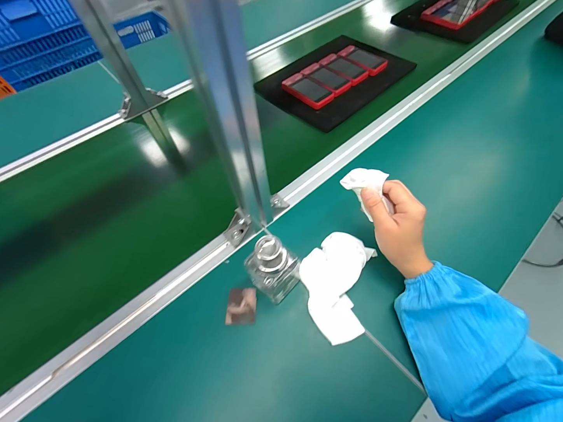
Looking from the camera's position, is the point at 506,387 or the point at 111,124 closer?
the point at 506,387

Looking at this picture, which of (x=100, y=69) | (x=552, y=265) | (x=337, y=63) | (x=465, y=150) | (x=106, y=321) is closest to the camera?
(x=106, y=321)

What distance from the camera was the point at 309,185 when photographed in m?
0.46

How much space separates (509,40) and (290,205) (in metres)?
0.76

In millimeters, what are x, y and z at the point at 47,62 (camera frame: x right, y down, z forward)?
(-1028, -651, 1112)

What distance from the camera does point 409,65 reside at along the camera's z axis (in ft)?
2.10

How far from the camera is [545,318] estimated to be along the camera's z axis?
1110mm

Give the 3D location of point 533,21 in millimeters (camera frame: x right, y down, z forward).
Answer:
(701, -528, 705)

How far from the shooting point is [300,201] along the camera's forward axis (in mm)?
444

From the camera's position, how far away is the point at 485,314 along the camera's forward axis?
0.28 metres

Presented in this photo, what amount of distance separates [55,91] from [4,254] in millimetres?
518

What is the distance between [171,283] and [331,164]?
1.123ft

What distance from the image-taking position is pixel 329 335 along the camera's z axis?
326 mm

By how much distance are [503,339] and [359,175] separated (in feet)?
0.77

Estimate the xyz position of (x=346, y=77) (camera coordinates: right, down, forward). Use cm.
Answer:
(15.3, -31.4, 59.4)

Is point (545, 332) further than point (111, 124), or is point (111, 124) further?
point (545, 332)

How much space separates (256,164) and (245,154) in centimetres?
2.7

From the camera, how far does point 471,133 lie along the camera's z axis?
54.0 cm

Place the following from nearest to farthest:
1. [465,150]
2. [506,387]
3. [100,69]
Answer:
[506,387] < [465,150] < [100,69]

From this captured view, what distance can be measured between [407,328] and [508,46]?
0.79 meters

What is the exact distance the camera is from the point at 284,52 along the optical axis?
2.216 feet

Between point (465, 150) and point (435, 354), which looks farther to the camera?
point (465, 150)

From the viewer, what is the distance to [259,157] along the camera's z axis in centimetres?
29.8
